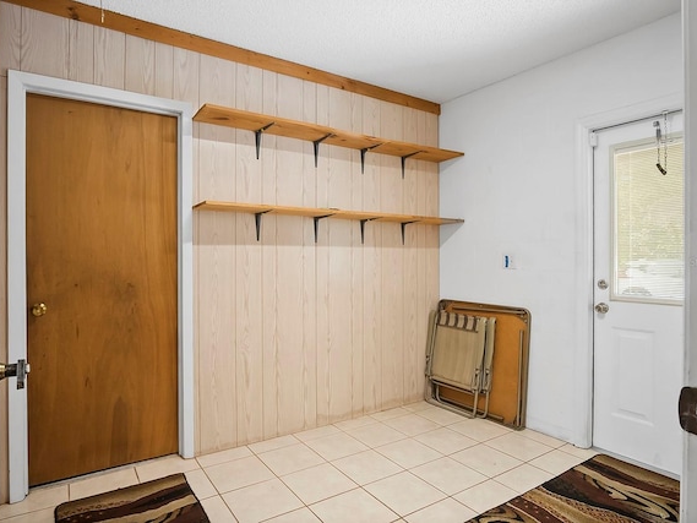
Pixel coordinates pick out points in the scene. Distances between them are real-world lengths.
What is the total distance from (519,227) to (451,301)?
2.88 ft

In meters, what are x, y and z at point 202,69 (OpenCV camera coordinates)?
(-0.92, -1.21, 2.77)

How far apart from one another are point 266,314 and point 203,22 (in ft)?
5.97

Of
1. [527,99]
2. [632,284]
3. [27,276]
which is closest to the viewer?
[27,276]

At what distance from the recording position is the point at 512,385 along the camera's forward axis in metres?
3.28

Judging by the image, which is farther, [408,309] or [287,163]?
[408,309]

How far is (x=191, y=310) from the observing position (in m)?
2.70

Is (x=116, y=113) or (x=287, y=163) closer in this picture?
(x=116, y=113)

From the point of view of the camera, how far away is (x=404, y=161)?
3.69 m

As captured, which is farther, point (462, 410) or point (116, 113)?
point (462, 410)

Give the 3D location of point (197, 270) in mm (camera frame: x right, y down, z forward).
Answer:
(-936, 53, 2736)

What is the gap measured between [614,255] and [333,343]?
6.52ft

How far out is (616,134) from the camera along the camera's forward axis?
2.80 m

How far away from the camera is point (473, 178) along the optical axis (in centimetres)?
362

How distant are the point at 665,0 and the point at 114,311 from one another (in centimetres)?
346

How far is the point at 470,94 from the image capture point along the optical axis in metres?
3.64

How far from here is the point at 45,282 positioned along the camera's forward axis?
235cm

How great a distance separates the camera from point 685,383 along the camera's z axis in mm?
638

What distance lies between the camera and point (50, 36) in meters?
2.32

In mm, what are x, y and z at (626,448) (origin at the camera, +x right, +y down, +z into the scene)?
(1721, 1160, 2738)

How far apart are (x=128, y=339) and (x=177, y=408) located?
53 cm

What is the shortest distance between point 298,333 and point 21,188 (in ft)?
5.98

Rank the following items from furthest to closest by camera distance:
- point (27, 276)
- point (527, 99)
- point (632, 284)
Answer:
point (527, 99)
point (632, 284)
point (27, 276)
